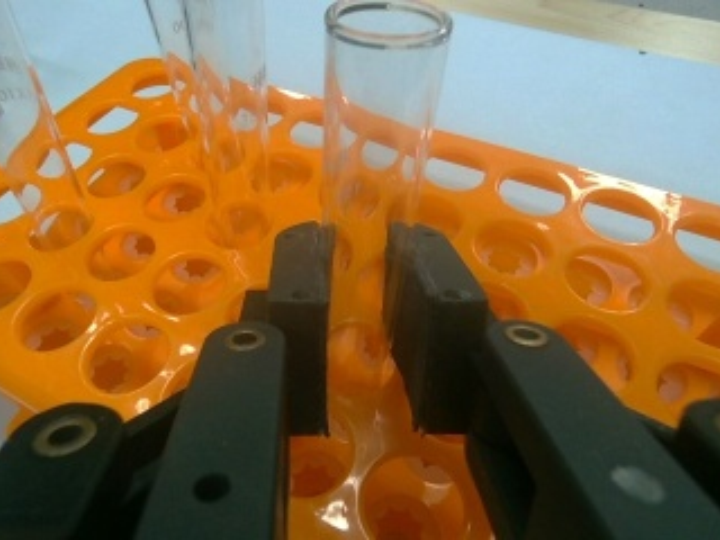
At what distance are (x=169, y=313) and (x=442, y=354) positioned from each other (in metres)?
0.066

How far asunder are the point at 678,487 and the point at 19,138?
0.129 m

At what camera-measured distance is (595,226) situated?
0.195 m

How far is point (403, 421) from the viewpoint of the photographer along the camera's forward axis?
88 millimetres

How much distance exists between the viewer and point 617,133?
0.763 feet

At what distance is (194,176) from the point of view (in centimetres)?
14.0

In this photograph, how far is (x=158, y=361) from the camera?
105 millimetres

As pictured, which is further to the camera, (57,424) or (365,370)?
(365,370)

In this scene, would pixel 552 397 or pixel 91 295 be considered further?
pixel 91 295

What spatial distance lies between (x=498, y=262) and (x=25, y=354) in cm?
11.4

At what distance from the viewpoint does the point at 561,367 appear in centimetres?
6.9

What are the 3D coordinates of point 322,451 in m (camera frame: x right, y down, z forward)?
(-0.007, 0.032, 0.085)

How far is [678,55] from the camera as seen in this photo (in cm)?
31.4

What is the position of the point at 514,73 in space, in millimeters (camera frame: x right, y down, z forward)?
(81, -104, 264)

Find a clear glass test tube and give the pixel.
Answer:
[374, 145]

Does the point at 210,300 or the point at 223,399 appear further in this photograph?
the point at 210,300

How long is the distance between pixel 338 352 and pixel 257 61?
5.4 centimetres

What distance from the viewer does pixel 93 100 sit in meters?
0.164
